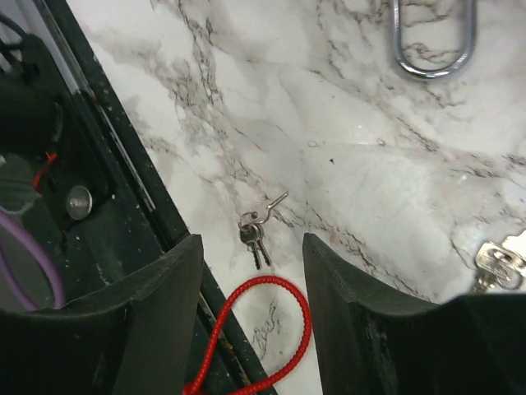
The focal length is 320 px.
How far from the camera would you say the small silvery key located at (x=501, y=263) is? 0.176m
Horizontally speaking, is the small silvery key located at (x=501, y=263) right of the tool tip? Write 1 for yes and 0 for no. 1
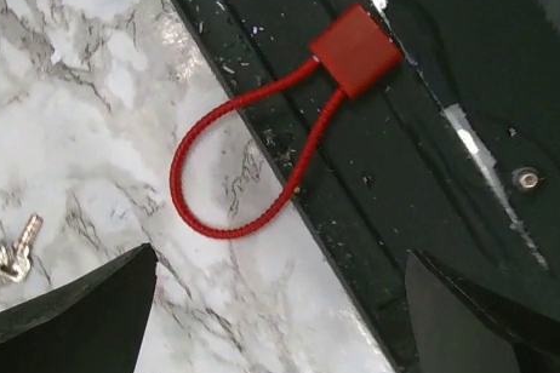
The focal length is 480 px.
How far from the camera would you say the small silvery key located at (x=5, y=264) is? 0.278m
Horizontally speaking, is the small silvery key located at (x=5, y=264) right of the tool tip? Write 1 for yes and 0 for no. 0
